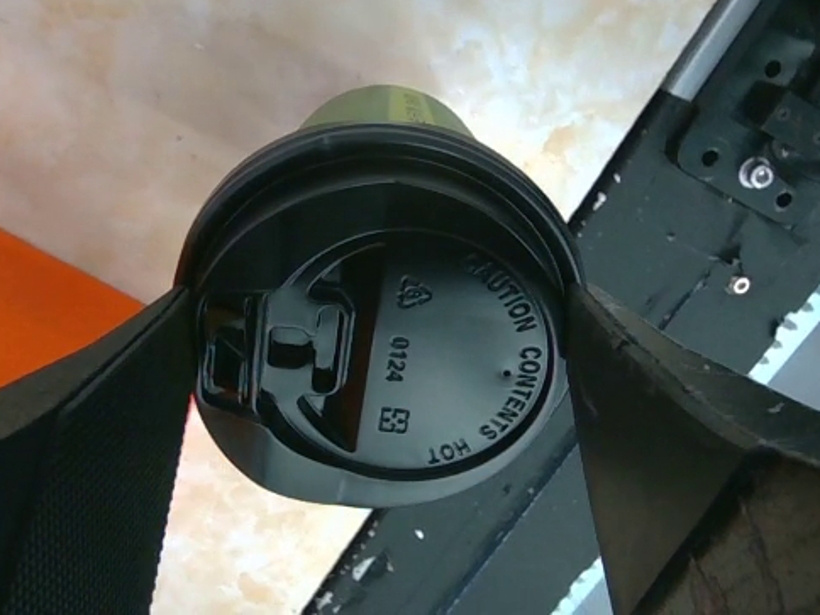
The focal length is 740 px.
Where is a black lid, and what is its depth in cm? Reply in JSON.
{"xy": [378, 271], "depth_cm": 13.2}
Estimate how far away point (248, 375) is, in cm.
13.6
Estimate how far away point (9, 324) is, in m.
0.247
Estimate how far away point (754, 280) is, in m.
0.322
